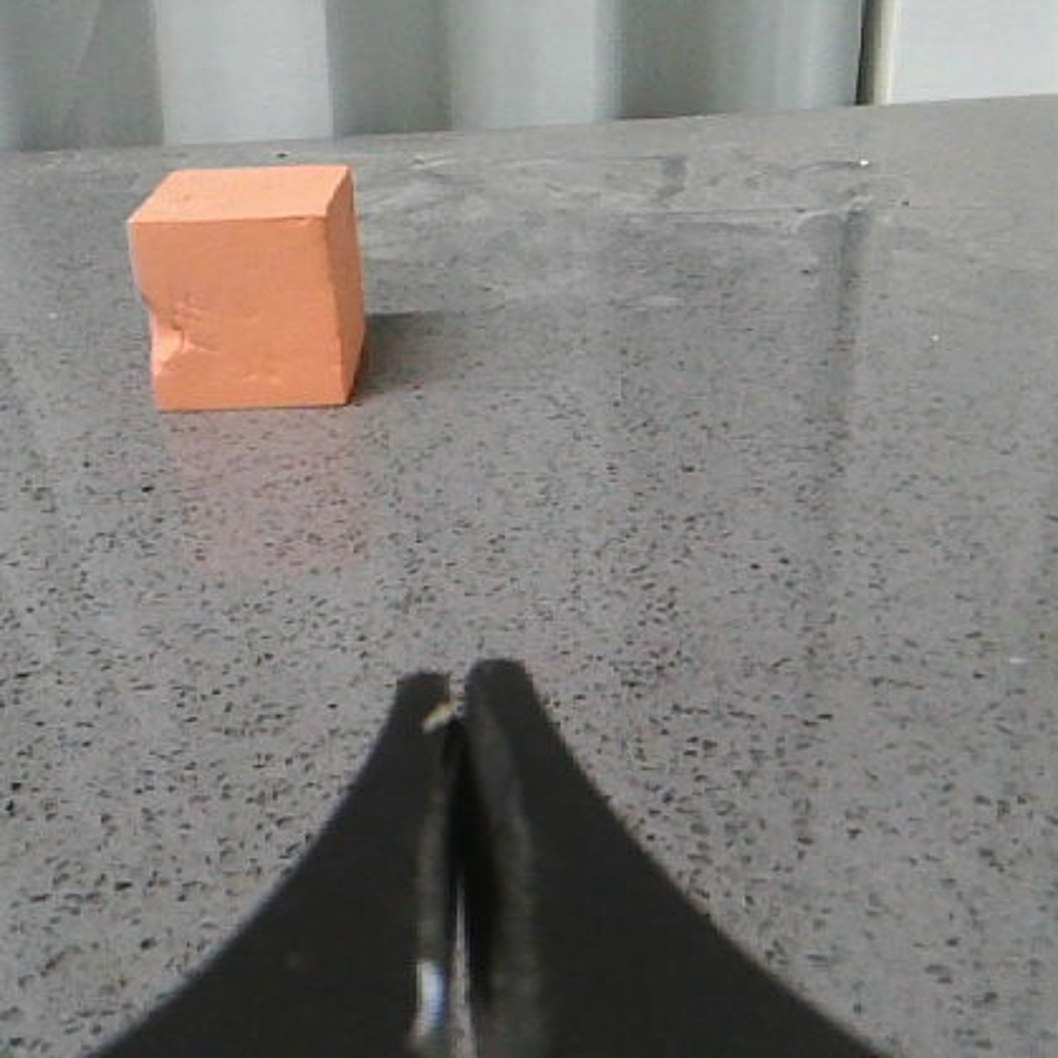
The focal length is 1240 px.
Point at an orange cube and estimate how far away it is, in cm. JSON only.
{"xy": [248, 276], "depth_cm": 37.0}
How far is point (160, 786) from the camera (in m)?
0.236
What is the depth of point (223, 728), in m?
0.250
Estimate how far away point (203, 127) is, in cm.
72.3
